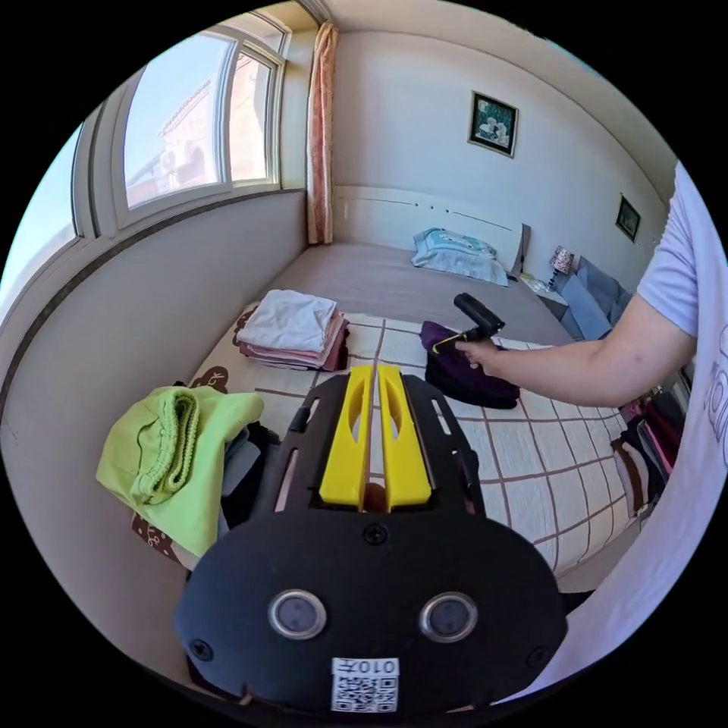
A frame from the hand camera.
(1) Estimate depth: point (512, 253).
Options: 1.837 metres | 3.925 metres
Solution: 1.837 metres
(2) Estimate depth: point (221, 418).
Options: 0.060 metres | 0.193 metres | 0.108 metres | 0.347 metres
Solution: 0.347 metres
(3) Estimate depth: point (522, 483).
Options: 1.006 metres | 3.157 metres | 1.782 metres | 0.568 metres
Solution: 0.568 metres
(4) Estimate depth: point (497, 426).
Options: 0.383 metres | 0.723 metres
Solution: 0.723 metres
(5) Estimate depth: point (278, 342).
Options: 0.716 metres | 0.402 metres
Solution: 0.716 metres
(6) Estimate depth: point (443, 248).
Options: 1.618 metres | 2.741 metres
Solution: 1.618 metres
